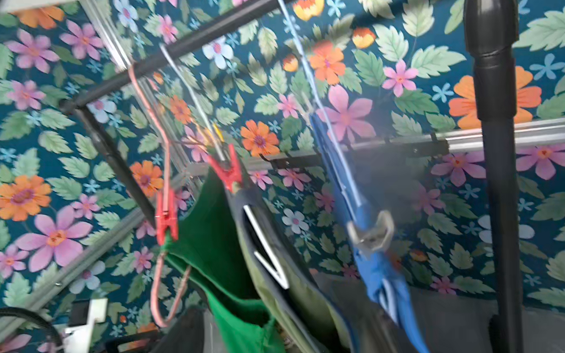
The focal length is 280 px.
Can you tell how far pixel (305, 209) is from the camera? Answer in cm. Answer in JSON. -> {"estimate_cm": 81.2}
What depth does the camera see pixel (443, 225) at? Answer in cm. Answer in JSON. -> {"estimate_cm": 63.6}
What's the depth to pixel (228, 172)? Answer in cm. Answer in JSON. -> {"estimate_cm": 27.3}
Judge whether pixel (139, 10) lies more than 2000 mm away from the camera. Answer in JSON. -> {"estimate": false}
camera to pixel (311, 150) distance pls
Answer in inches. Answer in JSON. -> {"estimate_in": 26.6}
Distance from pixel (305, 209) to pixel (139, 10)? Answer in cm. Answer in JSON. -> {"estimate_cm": 64.6}
